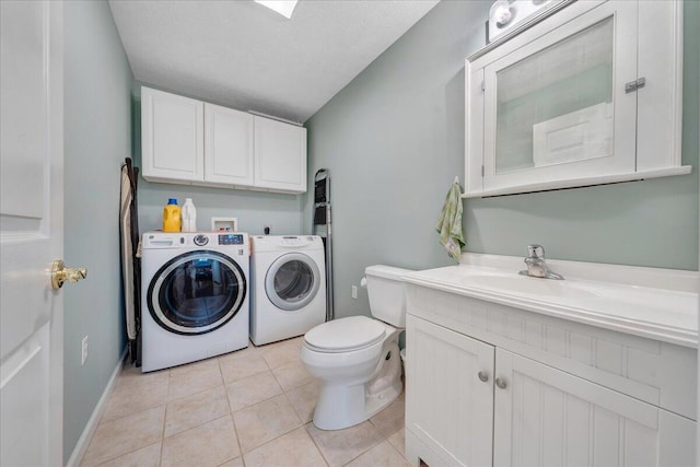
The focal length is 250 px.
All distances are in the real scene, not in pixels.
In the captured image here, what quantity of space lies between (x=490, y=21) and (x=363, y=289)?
71.7 inches

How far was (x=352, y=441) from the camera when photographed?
124cm

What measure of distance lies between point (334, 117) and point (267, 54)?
2.56ft

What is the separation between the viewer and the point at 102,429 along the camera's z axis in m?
1.30

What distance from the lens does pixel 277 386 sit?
165 centimetres

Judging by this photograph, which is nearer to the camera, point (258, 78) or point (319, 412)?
point (319, 412)

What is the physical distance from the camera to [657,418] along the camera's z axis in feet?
1.84

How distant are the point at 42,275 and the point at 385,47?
215 centimetres

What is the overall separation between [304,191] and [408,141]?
1.55m

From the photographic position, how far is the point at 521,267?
1144mm

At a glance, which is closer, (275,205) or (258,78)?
(258,78)

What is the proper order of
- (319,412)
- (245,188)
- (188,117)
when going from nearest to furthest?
(319,412)
(188,117)
(245,188)

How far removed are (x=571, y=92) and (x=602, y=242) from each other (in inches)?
24.0

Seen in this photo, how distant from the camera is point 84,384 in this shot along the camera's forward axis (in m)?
1.20

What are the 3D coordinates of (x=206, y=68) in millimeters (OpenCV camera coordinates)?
(-1176, -1350, 2076)

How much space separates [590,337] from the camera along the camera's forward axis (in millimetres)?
646

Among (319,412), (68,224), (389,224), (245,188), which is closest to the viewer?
(68,224)

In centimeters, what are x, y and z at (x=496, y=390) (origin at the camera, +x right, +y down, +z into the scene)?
(48, 51, 83)

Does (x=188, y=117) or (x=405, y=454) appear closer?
(x=405, y=454)

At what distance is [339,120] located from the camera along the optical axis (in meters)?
2.41

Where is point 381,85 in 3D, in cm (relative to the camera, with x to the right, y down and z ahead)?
(24, -112, 193)

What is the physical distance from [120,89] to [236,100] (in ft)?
3.05

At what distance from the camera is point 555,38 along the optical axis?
3.48 ft
